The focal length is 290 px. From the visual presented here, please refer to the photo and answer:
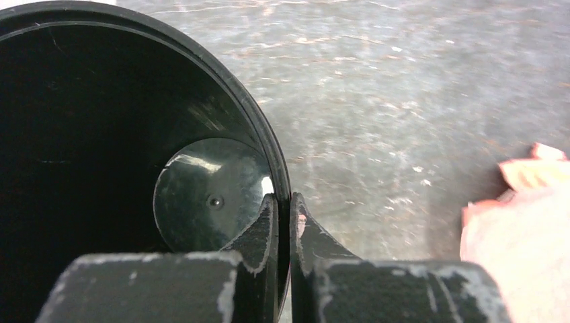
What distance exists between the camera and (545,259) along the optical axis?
424 millimetres

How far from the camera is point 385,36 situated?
1.596 feet

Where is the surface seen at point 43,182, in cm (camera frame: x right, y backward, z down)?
(-16.5, -19.3, 1.3)

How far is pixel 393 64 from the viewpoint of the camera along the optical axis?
1.571ft

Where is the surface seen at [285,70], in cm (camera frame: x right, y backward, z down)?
(-0.7, -46.3, -14.7)

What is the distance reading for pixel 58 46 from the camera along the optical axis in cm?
15.4

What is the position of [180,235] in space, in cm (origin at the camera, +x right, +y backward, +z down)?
(-9.0, -23.8, 6.0)

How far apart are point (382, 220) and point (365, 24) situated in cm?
32.4

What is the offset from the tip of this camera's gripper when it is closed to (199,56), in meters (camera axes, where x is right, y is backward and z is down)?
(-0.040, 0.015, -0.068)

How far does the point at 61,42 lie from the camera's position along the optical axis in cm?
15.3

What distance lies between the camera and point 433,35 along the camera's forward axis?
49.4cm

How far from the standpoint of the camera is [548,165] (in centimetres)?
44.6

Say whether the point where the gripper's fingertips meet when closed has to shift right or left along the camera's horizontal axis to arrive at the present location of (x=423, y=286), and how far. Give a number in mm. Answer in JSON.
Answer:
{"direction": "right", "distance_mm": 16}

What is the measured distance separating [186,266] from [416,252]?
1.522ft

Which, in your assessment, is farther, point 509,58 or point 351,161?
point 509,58

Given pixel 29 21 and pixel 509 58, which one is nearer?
pixel 29 21

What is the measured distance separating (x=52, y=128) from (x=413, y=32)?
515 mm

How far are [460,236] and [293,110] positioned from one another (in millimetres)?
322

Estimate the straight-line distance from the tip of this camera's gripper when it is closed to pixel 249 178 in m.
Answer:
0.093

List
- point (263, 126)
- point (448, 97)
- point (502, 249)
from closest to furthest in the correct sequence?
point (263, 126) → point (502, 249) → point (448, 97)

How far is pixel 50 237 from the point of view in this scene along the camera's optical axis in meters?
0.196

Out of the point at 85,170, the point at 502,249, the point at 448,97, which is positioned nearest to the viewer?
the point at 85,170

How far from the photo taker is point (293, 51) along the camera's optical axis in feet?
1.539

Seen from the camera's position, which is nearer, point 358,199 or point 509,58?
point 358,199

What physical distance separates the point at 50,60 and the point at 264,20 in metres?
0.372

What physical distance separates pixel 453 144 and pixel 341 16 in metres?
0.280

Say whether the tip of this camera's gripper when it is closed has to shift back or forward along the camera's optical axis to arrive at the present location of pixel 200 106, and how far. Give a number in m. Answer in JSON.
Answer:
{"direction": "forward", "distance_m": 0.057}
